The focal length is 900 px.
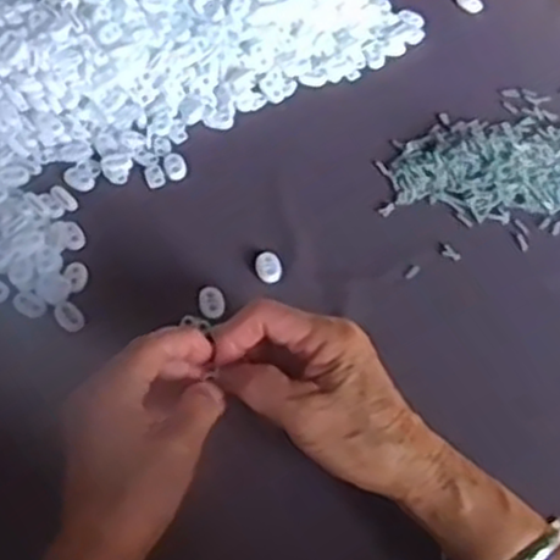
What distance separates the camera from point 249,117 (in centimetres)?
69.4

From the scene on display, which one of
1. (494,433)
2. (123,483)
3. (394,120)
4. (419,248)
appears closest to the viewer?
(123,483)

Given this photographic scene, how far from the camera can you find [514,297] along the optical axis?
0.62 meters

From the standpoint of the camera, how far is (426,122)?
0.72 m

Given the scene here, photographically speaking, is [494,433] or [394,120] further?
[394,120]

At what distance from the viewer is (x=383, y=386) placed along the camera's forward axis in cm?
46.6

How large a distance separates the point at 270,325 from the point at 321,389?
4.3cm

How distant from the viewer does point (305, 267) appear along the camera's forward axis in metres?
0.61

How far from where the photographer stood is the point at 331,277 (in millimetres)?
613

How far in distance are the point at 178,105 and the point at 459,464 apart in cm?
34.6

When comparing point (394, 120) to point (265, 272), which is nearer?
point (265, 272)

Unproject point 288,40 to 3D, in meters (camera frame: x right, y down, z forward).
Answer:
(0.006, -0.192, 0.728)

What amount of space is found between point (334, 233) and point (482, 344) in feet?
0.40

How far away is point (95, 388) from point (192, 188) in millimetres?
237

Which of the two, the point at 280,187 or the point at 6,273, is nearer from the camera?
the point at 6,273

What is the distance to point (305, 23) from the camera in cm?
73.7

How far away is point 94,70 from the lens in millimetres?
650

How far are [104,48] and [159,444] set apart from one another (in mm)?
343

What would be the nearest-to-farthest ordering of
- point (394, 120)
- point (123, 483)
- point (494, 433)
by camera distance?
point (123, 483)
point (494, 433)
point (394, 120)

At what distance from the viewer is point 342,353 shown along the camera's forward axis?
467mm

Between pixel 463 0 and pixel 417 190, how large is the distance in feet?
0.80

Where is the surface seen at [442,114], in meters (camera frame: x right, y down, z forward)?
(0.125, -0.130, 0.731)

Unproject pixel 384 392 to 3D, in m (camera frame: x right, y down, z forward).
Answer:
(0.051, 0.056, 0.466)
